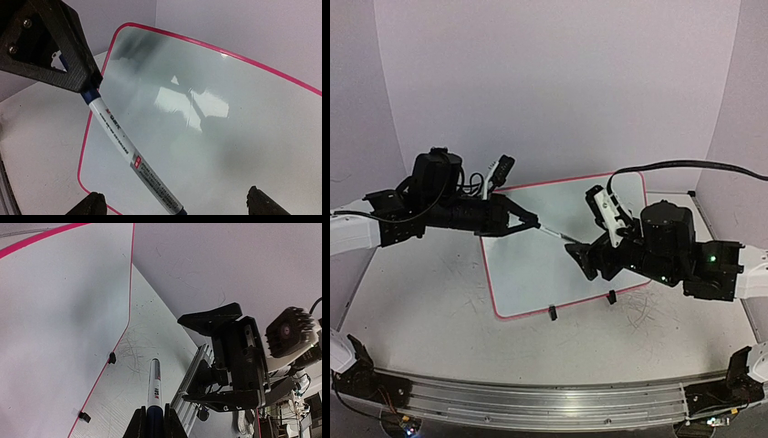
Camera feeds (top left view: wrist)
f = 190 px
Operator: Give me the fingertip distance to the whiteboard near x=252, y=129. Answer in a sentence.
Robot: The distance separating the whiteboard near x=252, y=129 from the fingertips is 155 mm.
